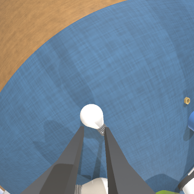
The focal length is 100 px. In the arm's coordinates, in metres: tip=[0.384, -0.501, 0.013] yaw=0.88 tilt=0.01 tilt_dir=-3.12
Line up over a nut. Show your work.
Nut: at (188, 100)
Where the gripper would land: (94, 128)
Gap right in the image ≈ 0.144 m
Gap up in the image ≈ 0.039 m
Image right, in the arm's axes = (cos(yaw), sin(yaw)) = (cos(0.88), sin(0.88)) = (0.637, 0.771)
Image up, in the arm's axes = (-sin(yaw), cos(yaw)) = (-0.771, 0.637)
Move = gap right × image right + gap up × image up = 0.144 × (0.637, 0.771) + 0.039 × (-0.771, 0.637) = (0.062, 0.136) m
Goal = tip + move = (0.384, -0.501) + (0.062, 0.136) = (0.446, -0.365) m
Length of the move = √(0.062² + 0.136²) = 0.149 m
Already lined up (within 0.02 m)? 0.149 ≥ 0.02, so no
